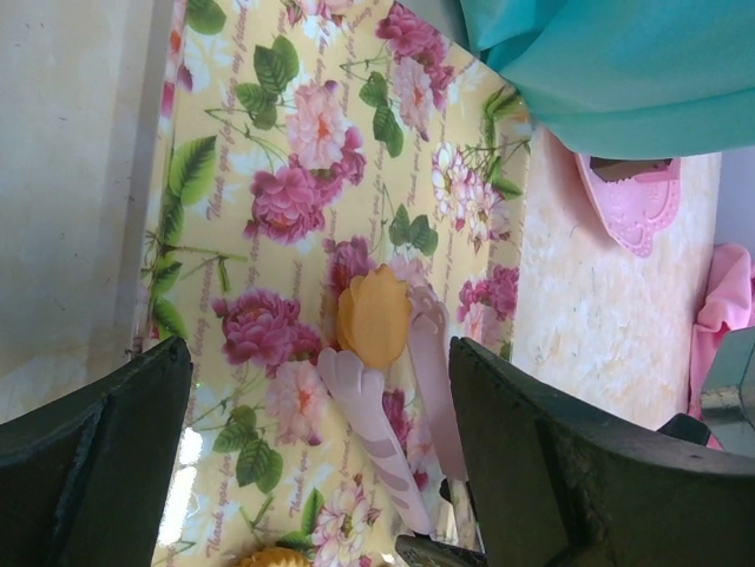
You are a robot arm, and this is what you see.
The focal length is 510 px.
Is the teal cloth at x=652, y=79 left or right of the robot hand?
Pretty sure it's right.
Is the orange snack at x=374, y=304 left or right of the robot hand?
Pretty sure it's right.
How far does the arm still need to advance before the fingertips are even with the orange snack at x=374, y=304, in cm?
Something like 4.2 cm.
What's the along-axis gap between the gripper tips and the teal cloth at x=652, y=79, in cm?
10.1 cm in the pointing direction.
